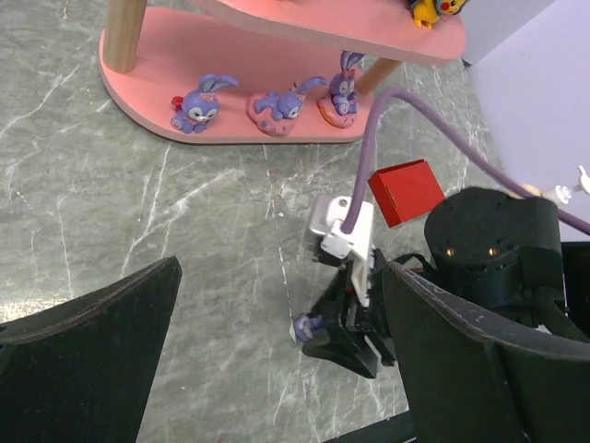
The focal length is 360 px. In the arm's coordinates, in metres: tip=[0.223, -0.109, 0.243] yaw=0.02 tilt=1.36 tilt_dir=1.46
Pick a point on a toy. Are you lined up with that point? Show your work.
Toy: at (197, 108)
Where the gripper would land if lowered straight down: (158, 335)
Offset right in the image ~ -0.013 m (measured parallel to the ground, though from here the point appears right of the landing spot)
Offset up in the image ~ 0.203 m
Image right, in the arm's axes = (cos(yaw), sin(yaw)) = (cos(0.02), sin(0.02)) = (1.000, 0.020)
Image up, in the arm's axes = (-sin(yaw), cos(yaw)) = (-0.020, 1.000)
Move = offset right * image right + offset up * image up = -0.013 * (1.000, 0.020) + 0.203 * (-0.020, 1.000) = (-0.017, 0.203) m
New position = tip + move = (0.223, -0.109) + (-0.017, 0.203) = (0.206, 0.094) m
Length of the move = sqrt((-0.017)**2 + 0.203**2) = 0.204 m
Lined up (within 0.02 m)? 0.204 >= 0.02, so no
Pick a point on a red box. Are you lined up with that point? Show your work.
Red box: at (407, 189)
Where the gripper would land if lowered straight down: (158, 335)
Offset right in the image ~ 0.321 m
Offset up in the image ~ 0.237 m
Image right, in the arm's axes = (cos(yaw), sin(yaw)) = (cos(0.02), sin(0.02)) = (1.000, 0.020)
Image up, in the arm's axes = (-sin(yaw), cos(yaw)) = (-0.020, 1.000)
Move = offset right * image right + offset up * image up = 0.321 * (1.000, 0.020) + 0.237 * (-0.020, 1.000) = (0.316, 0.243) m
New position = tip + move = (0.223, -0.109) + (0.316, 0.243) = (0.539, 0.134) m
Length of the move = sqrt(0.316**2 + 0.243**2) = 0.399 m
Lined up (within 0.02 m)? 0.399 >= 0.02, so no
